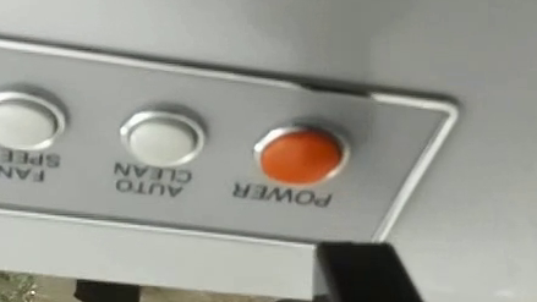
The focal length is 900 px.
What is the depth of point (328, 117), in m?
0.165
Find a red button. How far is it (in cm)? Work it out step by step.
Pixel: (300, 149)
Edge pixels: (258, 156), (344, 156)
Apparent size = 344 - 258 = 86 px
Real size ≈ 1.6 cm
Distance = focal length · real size / apparent size = 900 · 1.6 / 86 = 16.7 cm
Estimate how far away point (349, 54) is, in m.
0.153
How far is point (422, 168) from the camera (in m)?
0.175
